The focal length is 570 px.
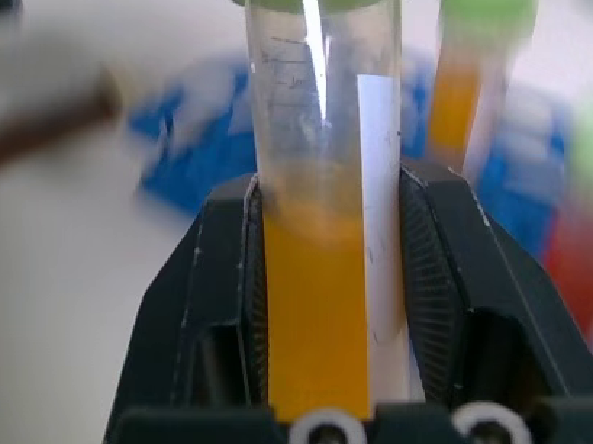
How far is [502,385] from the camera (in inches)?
2.69

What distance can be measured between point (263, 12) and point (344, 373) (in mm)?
59

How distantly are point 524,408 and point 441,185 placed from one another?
0.034 meters

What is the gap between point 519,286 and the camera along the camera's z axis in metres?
0.068

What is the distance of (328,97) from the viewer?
0.284 feet

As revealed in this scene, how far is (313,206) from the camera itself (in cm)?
9.1

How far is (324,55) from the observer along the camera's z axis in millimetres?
85

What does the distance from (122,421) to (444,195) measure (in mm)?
52

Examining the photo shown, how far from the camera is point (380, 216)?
92mm

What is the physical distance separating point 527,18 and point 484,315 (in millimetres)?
167

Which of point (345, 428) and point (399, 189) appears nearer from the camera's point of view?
point (345, 428)

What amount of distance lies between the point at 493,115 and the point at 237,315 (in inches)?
7.10

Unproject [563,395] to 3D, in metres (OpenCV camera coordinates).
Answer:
(0.029, 0.019, 0.064)

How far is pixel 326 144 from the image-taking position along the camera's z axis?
0.088 metres

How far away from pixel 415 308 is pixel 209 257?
0.106 feet

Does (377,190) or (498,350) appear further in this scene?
(377,190)

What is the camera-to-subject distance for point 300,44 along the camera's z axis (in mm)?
86

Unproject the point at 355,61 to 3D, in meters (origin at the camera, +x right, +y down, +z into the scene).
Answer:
(0.009, -0.024, 0.086)

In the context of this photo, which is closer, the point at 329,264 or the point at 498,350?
the point at 498,350

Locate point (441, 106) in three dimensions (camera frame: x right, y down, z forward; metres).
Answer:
(0.057, -0.046, 0.225)

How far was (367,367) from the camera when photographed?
0.095m
